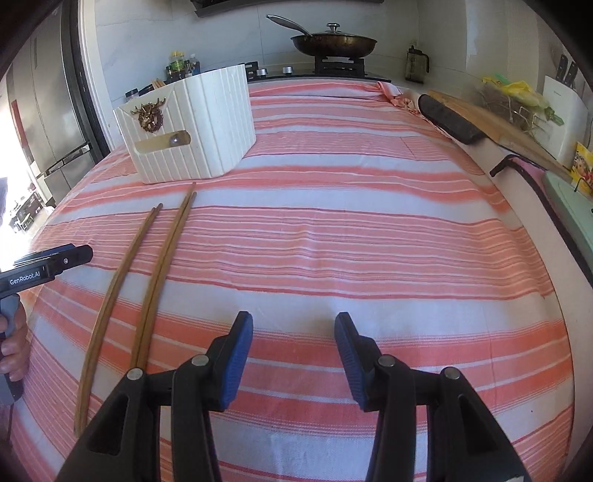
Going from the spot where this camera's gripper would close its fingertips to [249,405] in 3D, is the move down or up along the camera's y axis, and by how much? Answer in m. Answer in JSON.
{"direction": "down", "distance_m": 0.041}

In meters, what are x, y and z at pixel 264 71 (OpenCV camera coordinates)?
(-0.096, -0.623, 0.574)

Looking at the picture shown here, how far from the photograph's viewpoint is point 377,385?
0.067m

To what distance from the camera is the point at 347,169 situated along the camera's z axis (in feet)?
0.751

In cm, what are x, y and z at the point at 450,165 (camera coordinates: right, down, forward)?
(20.1, -11.6, 22.1)

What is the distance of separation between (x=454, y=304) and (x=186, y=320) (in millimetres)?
177

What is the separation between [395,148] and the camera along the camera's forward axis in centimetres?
26.2

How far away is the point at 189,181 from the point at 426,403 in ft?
0.970

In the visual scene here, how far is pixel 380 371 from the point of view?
7.0 cm

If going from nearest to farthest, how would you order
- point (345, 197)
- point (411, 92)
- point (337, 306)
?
1. point (337, 306)
2. point (345, 197)
3. point (411, 92)

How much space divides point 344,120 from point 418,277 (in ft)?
1.091

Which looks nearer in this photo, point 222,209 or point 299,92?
point 222,209

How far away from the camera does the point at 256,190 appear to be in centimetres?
21.8

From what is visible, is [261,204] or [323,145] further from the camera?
[323,145]

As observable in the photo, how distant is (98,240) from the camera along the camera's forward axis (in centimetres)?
19.8

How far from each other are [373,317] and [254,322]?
71mm

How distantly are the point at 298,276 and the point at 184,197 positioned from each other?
16.2 centimetres

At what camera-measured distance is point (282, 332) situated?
126 mm

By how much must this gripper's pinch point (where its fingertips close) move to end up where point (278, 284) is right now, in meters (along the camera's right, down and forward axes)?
(-0.010, -0.018, 0.018)

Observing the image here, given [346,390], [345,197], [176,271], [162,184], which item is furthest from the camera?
[162,184]

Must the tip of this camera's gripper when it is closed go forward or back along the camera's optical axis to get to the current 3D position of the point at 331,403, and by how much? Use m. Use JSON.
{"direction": "back", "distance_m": 0.032}

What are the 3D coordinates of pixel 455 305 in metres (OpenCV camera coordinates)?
(0.109, 0.033, 0.121)

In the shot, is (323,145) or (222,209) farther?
(323,145)

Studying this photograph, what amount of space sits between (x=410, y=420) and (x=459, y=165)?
30.9cm

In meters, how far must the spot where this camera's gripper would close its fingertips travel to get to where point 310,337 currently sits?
0.015

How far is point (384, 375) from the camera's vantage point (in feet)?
0.223

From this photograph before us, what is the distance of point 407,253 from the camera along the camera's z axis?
0.503 ft
